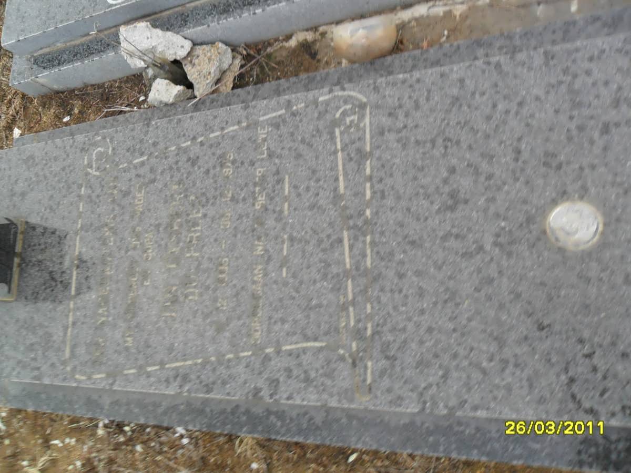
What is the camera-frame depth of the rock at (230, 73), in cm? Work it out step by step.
Opposite edges: (238, 53), (218, 93)
Real size across the view ≈ 14.6 cm
Apparent size = √((238 - 218)² + (93 - 53)²) = 45 px
Focal length ≈ 490 px
Depth = focal length × real size / apparent size = 490 × 14.6 / 45 = 159.0 cm
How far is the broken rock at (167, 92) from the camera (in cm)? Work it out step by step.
Opposite edges: (148, 93), (193, 93)
Real size across the view ≈ 15.2 cm
Apparent size = 193 - 148 = 45 px
Depth = focal length × real size / apparent size = 490 × 15.2 / 45 = 165.5 cm
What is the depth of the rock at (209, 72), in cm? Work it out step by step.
Opposite edges: (232, 51), (193, 92)
Real size across the view ≈ 18.0 cm
Apparent size = √((232 - 193)² + (92 - 51)²) = 57 px
Depth = focal length × real size / apparent size = 490 × 18.0 / 57 = 154.7 cm
